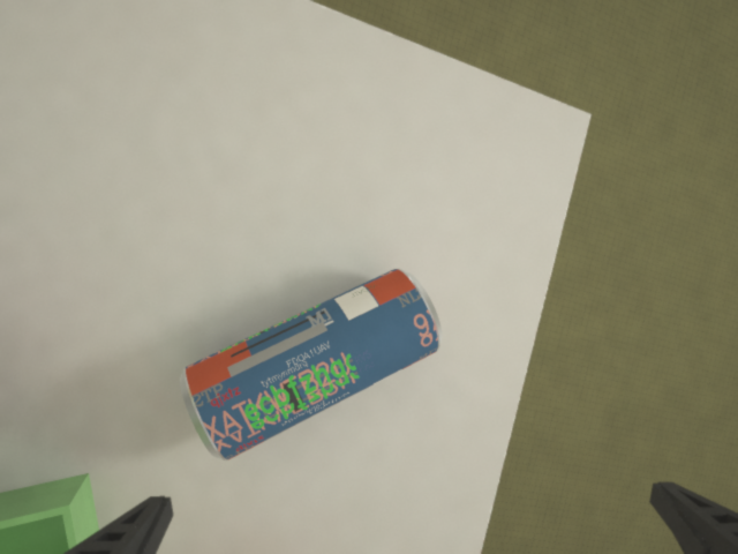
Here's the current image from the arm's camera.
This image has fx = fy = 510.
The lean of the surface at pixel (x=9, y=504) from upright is 0°.
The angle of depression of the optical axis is 74°.
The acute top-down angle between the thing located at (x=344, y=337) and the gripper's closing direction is 22°.
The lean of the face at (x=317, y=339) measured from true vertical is 56°.
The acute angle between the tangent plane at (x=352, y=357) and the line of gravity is 89°.
